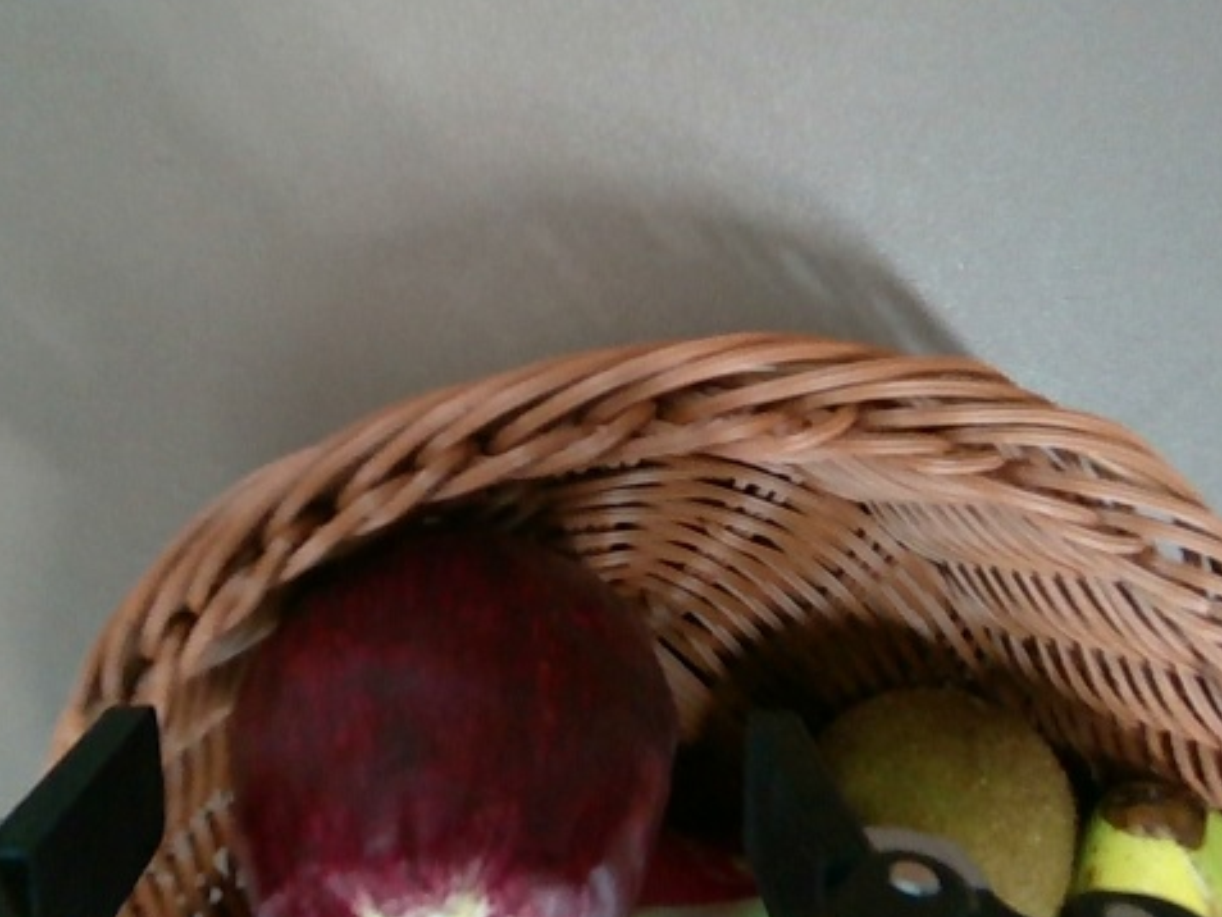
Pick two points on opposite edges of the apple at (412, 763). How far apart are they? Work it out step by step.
Actual size ≈ 6.6 cm
Edge pixels: (231, 763), (672, 763)
Apparent size = 672 - 231 = 441 px
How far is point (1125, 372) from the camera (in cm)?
21.3
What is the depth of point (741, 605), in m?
0.212
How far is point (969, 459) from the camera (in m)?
0.146
